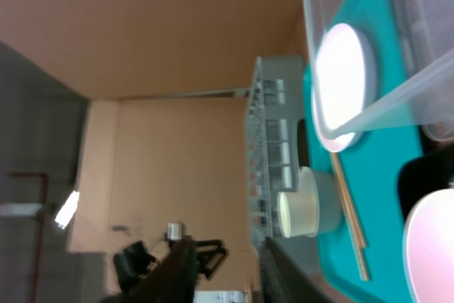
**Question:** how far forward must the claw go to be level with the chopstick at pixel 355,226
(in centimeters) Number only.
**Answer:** 23.6

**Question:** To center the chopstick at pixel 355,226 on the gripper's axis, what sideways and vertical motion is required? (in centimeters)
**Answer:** 18.2 to the right; 18.8 down

